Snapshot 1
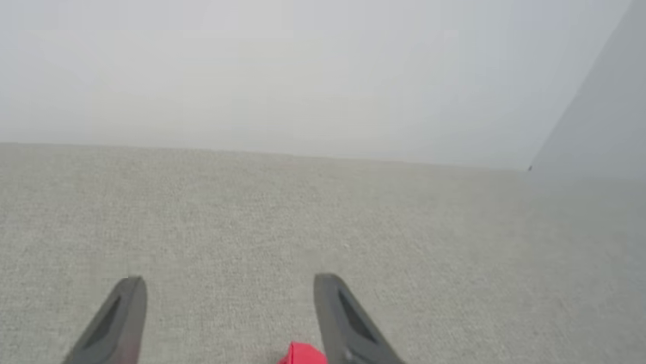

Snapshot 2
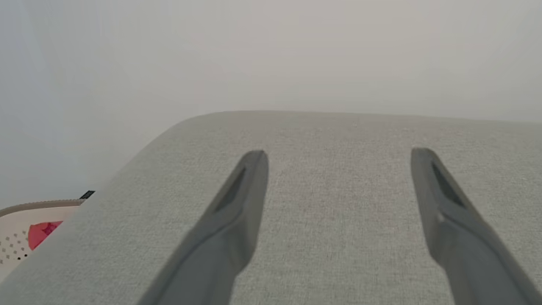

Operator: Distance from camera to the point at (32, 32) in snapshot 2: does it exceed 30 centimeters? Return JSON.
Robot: {"answer": true}
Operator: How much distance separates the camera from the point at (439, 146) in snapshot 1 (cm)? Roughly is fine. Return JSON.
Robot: {"answer_cm": 80}
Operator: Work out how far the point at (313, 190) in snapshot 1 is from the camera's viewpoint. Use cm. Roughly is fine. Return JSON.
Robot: {"answer_cm": 40}
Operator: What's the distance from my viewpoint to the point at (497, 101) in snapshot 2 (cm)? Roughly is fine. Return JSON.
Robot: {"answer_cm": 62}
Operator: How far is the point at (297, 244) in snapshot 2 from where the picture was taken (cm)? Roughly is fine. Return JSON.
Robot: {"answer_cm": 31}
